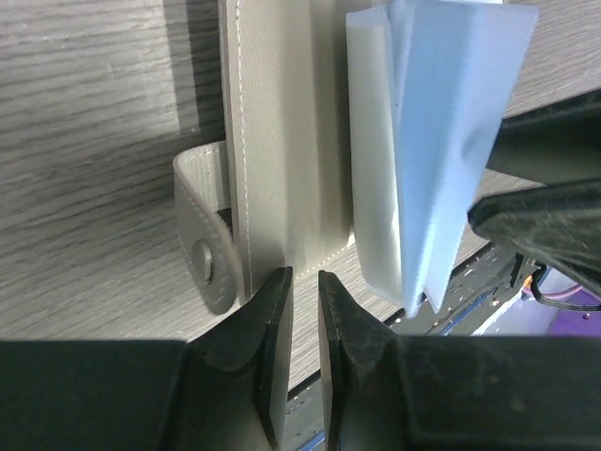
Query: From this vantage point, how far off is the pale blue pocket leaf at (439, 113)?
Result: 0.103 meters
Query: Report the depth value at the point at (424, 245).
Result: 0.124 meters
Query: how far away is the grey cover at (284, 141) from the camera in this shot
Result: 0.124 meters
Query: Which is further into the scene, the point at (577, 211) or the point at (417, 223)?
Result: the point at (417, 223)
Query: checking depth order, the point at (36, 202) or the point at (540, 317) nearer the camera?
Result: the point at (36, 202)
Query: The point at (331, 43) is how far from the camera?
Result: 0.125 meters
